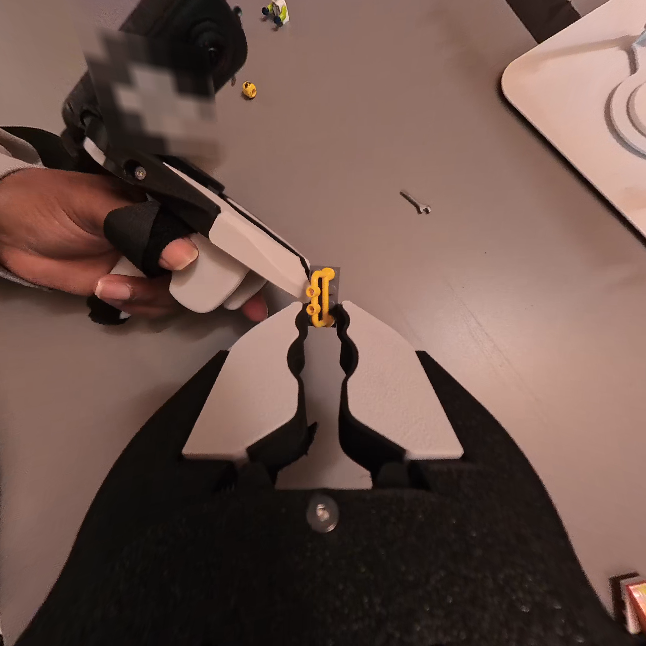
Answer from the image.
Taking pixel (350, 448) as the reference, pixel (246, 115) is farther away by 6.8 inches.
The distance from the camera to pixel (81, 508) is 7.7 inches.
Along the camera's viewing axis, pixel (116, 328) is 8.6 inches out.
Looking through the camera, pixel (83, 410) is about 8.1 inches away.
